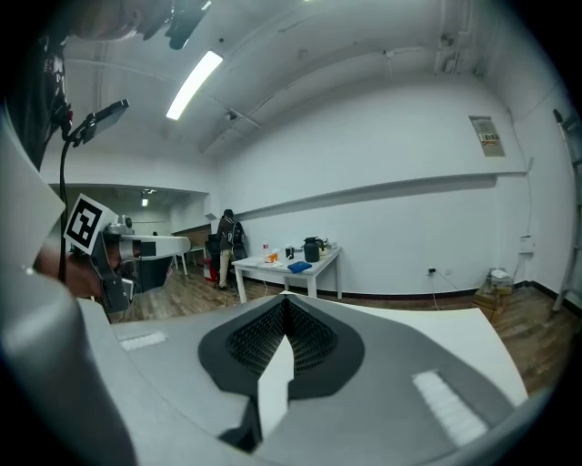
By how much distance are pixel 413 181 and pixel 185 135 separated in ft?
12.971

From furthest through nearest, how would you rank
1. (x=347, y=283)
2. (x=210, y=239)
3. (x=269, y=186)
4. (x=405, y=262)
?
1. (x=210, y=239)
2. (x=269, y=186)
3. (x=347, y=283)
4. (x=405, y=262)

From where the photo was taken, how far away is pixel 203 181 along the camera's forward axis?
268.5 centimetres

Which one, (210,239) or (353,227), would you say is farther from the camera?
(210,239)

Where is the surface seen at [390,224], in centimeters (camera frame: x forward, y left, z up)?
(131.5, -108.3, 7.7)

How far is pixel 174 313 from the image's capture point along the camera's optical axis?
146.6cm

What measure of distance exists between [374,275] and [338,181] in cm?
119.0

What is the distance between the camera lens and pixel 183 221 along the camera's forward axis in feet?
12.666

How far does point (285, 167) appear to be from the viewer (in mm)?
1903

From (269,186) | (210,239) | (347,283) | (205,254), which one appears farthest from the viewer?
(205,254)

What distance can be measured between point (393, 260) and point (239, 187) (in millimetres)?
2692

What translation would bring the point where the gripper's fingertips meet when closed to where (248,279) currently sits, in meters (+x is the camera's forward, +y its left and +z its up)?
(2.482, 0.848, -0.914)

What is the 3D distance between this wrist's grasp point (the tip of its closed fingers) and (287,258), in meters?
1.279

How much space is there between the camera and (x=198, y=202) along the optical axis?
3.178 m

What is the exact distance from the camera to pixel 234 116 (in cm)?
171.6

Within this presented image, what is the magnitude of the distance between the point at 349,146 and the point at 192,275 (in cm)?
431.1

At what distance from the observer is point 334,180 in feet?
5.106

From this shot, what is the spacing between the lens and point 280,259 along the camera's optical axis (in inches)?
53.23

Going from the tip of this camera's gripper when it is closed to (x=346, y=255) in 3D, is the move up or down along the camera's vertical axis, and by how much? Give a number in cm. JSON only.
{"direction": "down", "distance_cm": 24.1}

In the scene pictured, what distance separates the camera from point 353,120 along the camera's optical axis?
1.319m

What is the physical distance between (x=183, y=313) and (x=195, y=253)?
9.466 feet

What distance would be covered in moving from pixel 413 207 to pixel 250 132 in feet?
9.373

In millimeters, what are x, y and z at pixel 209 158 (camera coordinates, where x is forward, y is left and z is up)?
(2774, 1957, 1734)

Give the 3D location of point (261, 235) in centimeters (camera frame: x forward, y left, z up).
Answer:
(230.9, 51.5, -6.6)

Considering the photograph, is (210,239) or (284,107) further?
(210,239)

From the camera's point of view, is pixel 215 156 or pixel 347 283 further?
pixel 215 156

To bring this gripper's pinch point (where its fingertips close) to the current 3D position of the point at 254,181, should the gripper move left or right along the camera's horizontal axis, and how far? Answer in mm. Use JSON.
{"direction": "left", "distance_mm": 640}
